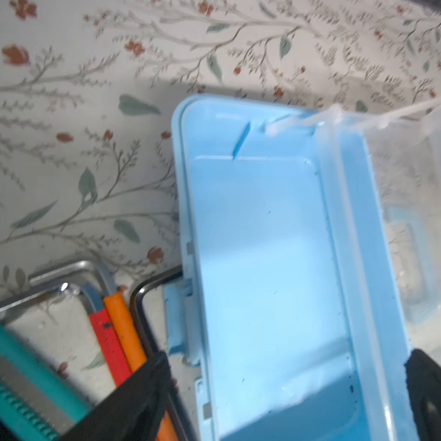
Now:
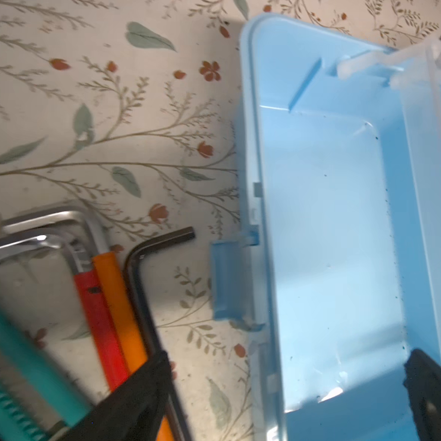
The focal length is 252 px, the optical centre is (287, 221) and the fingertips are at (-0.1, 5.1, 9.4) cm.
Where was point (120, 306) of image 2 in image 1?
[129, 337]
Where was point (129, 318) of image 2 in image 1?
[137, 347]
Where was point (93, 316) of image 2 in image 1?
[107, 347]
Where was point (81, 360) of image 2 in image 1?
[98, 385]
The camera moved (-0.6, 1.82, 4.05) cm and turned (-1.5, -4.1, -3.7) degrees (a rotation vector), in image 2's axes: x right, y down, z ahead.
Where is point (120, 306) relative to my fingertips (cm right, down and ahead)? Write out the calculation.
Same point in image 1: (129, 337)
Lens distortion: small
Without the rotation = (129, 337) rotated by (1.5, 4.1, 3.7) degrees = (148, 315)
Parallax in x = 148 − 120 = 28 px
Pixels from centre = 148 − 287 = -139 px
Depth = (focal length × move right − pixels from centre × move ahead) ÷ parallax = (252 × (-0.6) − (-139) × 4.05) ÷ 28 = (-151.2 − (-562.95)) ÷ 28 = 411.75 ÷ 28 = 14.7 cm
Right of the camera ≈ -9.8 cm
Down from the camera ≈ 4.6 cm
Offset = (right, down, depth) − fingertips = (-9.8, 4.6, 14.7) − (-0.1, 5.1, 9.4) = (-9.7, -0.5, 5.3) cm
Between the fingers? no
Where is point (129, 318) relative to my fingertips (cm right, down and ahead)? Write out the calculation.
Same point in image 1: (137, 347)
Lens distortion: small
Without the rotation = (137, 347) rotated by (1.5, 4.1, 3.7) degrees = (155, 325)
Parallax in x = 155 − 129 = 26 px
Pixels from centre = 155 − 287 = -132 px
Depth = (focal length × move right − pixels from centre × move ahead) ÷ parallax = (252 × (-0.6) − (-132) × 4.05) ÷ 26 = (-151.2 − (-534.6)) ÷ 26 = 383.4 ÷ 26 = 14.7 cm
Right of the camera ≈ -9.2 cm
Down from the camera ≈ 5.4 cm
Offset = (right, down, depth) − fingertips = (-9.2, 5.4, 14.7) − (-0.1, 5.1, 9.4) = (-9.1, 0.3, 5.3) cm
Between the fingers? no
